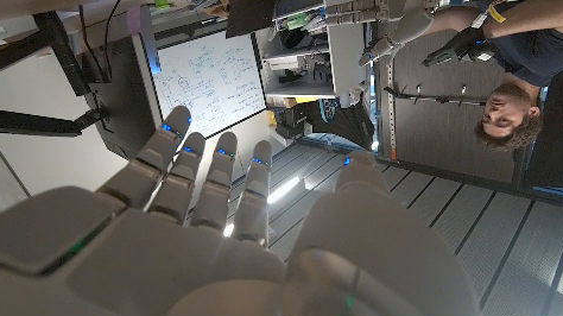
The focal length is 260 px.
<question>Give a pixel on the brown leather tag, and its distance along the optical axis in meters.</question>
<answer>not visible</answer>
<question>How far would I have to move to get from the spot at (x=250, y=57) to the spot at (x=388, y=98) in a straight line? I need it in meters. A rough figure will do. Leave out the unit.</question>
<answer>1.3</answer>
<question>Locate the person with one point.</question>
<answer>(x=519, y=75)</answer>
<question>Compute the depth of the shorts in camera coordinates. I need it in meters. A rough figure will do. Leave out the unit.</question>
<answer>no shorts in view</answer>
